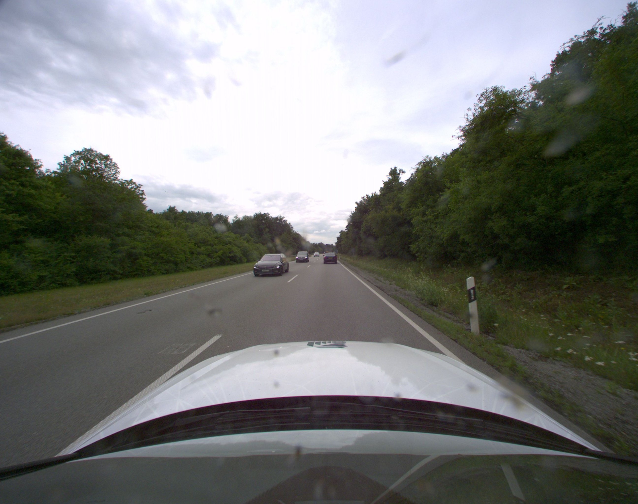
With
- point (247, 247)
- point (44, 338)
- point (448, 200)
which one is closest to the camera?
point (44, 338)

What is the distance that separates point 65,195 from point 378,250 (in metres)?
33.5

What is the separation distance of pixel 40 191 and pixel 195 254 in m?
14.6

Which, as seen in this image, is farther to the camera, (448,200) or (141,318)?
(448,200)

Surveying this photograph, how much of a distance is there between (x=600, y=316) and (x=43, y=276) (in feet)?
84.6

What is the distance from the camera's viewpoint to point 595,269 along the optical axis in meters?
6.37

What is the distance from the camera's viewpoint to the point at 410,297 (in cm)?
806

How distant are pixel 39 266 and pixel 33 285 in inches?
57.7

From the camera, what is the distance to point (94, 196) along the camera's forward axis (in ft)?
61.8

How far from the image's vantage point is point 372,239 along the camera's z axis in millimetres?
34474

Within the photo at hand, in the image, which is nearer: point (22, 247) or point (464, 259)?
point (464, 259)

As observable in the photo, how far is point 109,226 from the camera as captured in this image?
65.1 ft

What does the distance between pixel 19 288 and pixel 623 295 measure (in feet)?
83.3

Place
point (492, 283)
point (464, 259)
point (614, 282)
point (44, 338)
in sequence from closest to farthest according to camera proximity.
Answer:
point (44, 338)
point (614, 282)
point (492, 283)
point (464, 259)

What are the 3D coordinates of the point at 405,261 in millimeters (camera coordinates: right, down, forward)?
(7230, 946, 21097)

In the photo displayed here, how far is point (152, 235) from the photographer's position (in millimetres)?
26721

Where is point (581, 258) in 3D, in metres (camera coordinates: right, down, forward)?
(7.66, 0.24, 7.09)

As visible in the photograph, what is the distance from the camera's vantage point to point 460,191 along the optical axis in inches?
516

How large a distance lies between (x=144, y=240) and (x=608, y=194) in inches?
1227

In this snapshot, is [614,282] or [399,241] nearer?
[614,282]

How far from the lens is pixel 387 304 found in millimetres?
6759

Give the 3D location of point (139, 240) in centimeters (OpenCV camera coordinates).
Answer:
(-1849, -105, 2396)

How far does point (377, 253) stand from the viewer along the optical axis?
30.1m
